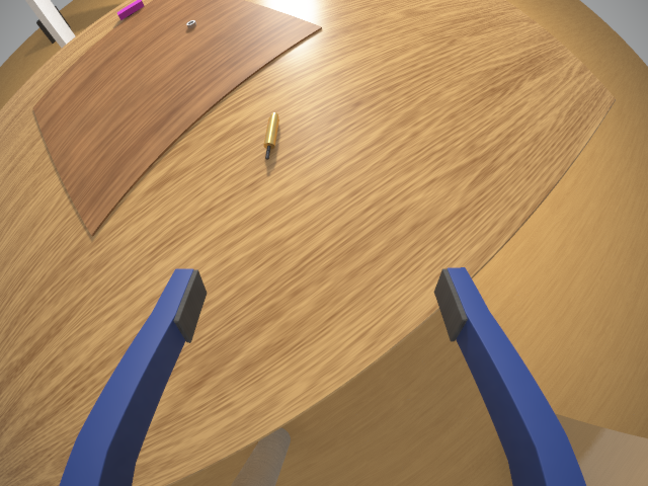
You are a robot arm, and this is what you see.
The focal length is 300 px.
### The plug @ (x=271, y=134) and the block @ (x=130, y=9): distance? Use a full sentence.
The actual distance between the plug @ (x=271, y=134) and the block @ (x=130, y=9) is close to 48.0 cm.

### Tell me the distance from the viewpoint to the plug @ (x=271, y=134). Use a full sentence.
The plug @ (x=271, y=134) sits 25.3 cm from the camera.

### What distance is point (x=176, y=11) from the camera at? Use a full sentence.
Point (x=176, y=11) lies at roughly 34.3 cm from the camera.

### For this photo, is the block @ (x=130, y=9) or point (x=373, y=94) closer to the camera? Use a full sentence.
Comparing the block @ (x=130, y=9) with point (x=373, y=94), the nearer to the camera is point (x=373, y=94).

